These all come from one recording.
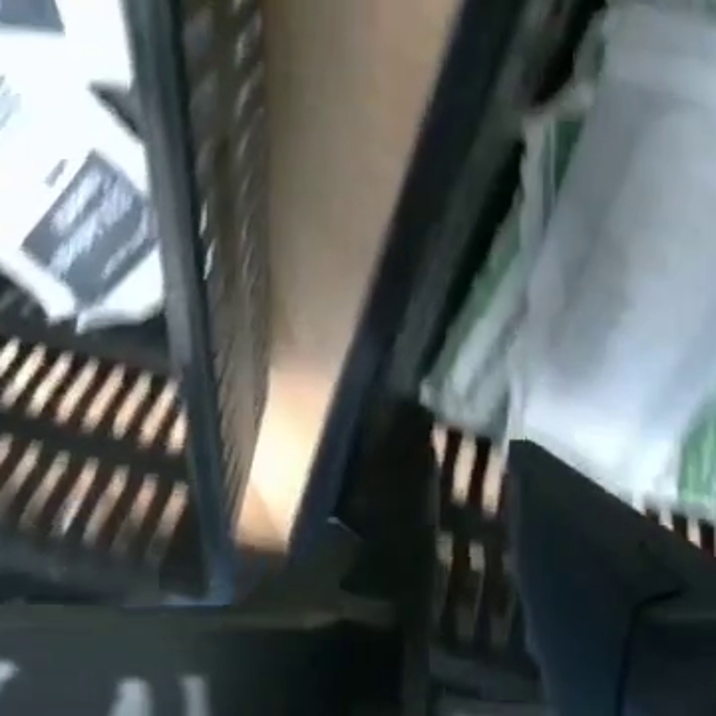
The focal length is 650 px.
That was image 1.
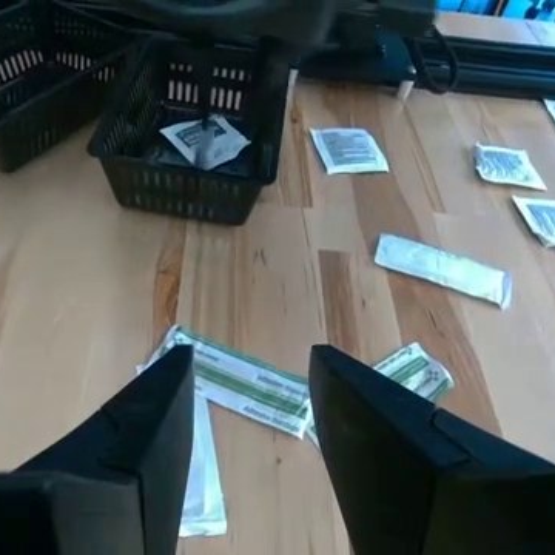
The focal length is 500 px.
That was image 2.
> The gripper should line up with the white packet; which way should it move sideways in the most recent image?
Right
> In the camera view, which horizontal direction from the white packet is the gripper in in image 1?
Right
